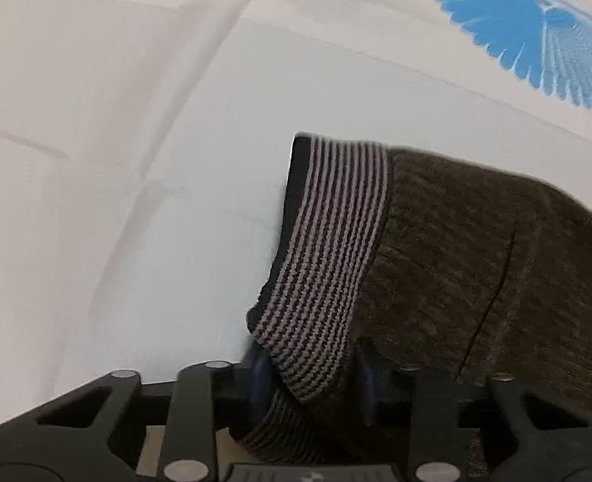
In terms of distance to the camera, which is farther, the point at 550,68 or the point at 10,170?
the point at 550,68

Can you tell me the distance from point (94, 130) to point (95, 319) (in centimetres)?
12.3

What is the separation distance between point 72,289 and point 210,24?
0.209 m

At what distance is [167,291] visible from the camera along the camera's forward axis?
8.77 inches

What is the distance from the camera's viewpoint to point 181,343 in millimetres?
215

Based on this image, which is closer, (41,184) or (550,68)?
(41,184)

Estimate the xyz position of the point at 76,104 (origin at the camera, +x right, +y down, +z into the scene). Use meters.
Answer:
(-0.152, -0.094, 0.258)

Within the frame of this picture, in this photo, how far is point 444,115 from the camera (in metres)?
0.275

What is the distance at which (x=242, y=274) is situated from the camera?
229mm

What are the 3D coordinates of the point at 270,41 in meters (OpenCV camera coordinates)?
(-0.019, -0.142, 0.284)

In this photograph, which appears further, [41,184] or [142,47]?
[142,47]

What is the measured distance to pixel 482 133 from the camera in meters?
0.274

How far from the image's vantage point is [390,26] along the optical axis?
0.299 m

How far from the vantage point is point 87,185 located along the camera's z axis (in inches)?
9.43

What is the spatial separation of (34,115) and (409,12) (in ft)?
0.981

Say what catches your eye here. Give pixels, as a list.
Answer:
- grey-and-black striped waistband (326, 250)

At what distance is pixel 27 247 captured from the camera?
224 mm
